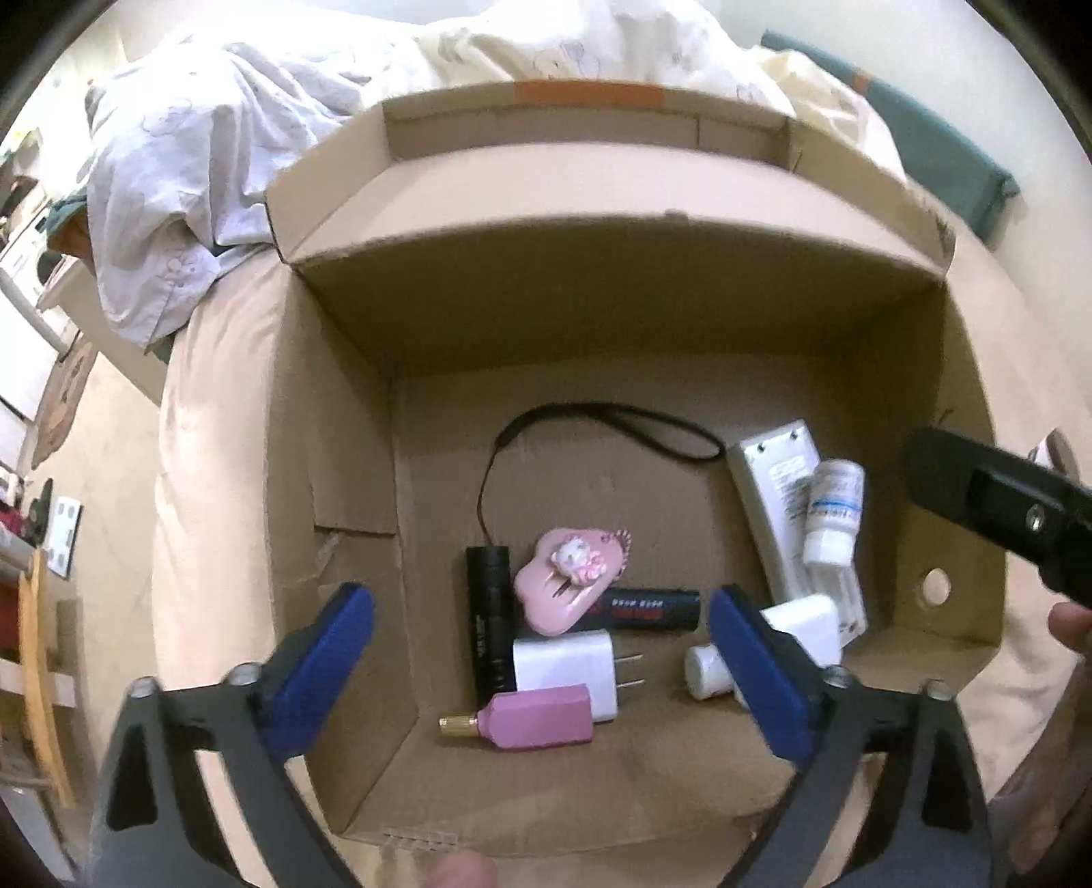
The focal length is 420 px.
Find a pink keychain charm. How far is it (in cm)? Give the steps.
Pixel: (574, 565)
Opposite edges: (538, 541), (598, 597)
Span in pixels = √((598 - 538)² + (597 - 541)²) = 82 px
Actual span ≈ 3.5 cm
Depth = focal length · actual span / span in pixels = 420 · 3.5 / 82 = 17.9 cm
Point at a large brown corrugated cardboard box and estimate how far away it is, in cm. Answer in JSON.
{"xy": [486, 254], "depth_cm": 12.0}
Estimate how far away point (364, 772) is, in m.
0.105
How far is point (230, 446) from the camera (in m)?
0.233
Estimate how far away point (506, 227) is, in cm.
10.9
